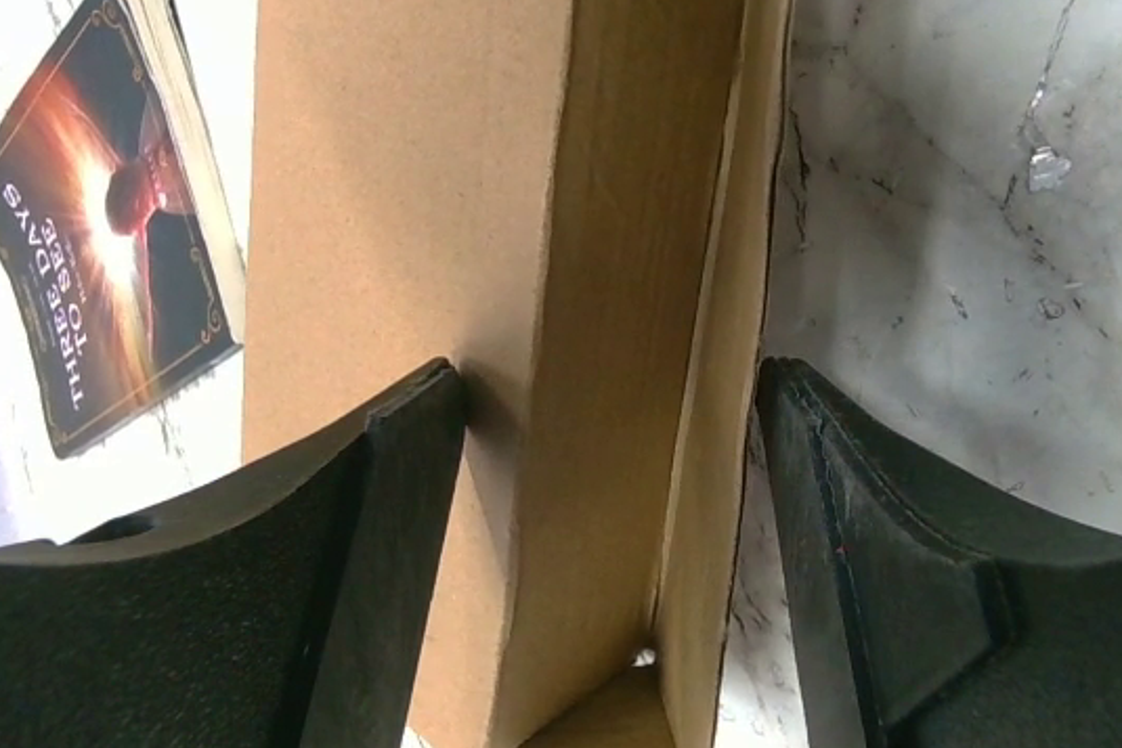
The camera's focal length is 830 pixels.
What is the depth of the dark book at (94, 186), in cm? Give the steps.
Actual size ≈ 14.8 cm
Endpoints: (56, 42), (153, 402)
Size in the image = √((153 − 56)² + (402 − 42)²) = 373 px
Depth = focal length × actual size / size in the image = 830 × 14.8 / 373 = 32.9 cm
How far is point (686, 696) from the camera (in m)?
0.15
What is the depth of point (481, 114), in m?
0.13
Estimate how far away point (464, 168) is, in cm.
13.8
